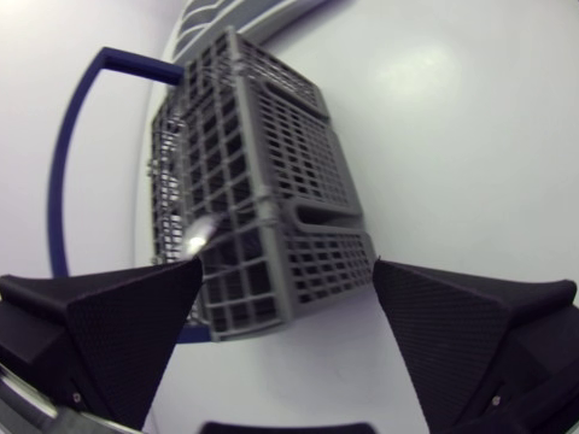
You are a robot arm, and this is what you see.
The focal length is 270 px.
The z-distance from the camera to the point at column 265, row 134 is 15.5 centimeters.
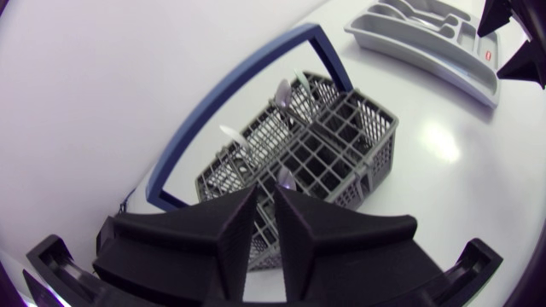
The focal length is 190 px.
The z-distance from the camera to the point at column 351, row 15 is 45.5 centimeters.
